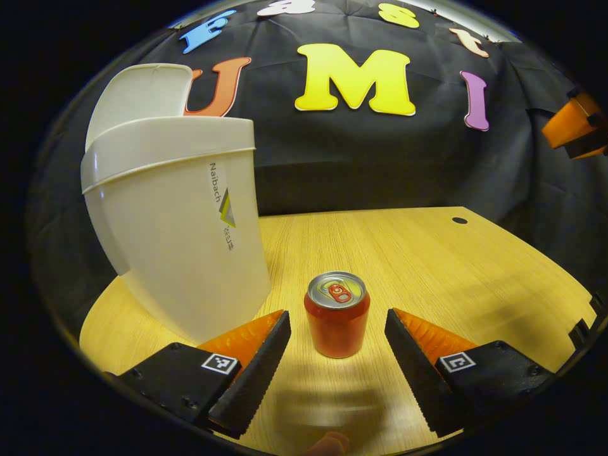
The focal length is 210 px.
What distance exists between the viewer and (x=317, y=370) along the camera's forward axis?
17.3 cm

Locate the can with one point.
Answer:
(337, 313)

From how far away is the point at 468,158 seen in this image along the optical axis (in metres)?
0.48

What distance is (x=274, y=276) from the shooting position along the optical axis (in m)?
0.36

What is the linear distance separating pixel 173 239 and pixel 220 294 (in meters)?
0.10

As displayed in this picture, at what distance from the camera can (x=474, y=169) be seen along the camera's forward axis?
0.50 m

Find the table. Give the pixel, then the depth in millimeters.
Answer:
(456, 273), 283 millimeters

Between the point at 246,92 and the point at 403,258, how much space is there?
0.63 m

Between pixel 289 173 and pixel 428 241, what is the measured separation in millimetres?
410

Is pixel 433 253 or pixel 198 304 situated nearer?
pixel 198 304

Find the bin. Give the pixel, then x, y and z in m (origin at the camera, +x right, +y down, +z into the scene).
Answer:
[181, 221], at (-0.109, -0.007, 0.156)

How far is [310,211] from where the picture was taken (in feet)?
2.03

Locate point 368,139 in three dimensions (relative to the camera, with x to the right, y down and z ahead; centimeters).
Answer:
(16.7, -27.9, 48.9)

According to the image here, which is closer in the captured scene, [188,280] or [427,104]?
[188,280]

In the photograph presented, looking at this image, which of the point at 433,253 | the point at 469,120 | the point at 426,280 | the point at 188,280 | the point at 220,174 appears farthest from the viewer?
the point at 469,120

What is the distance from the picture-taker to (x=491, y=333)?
14.5 centimetres

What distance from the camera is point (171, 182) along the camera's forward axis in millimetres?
138

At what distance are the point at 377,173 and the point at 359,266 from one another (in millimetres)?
344

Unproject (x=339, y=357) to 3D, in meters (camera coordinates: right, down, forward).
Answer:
(0.032, 0.164, 0.181)

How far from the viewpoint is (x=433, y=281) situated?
0.913ft
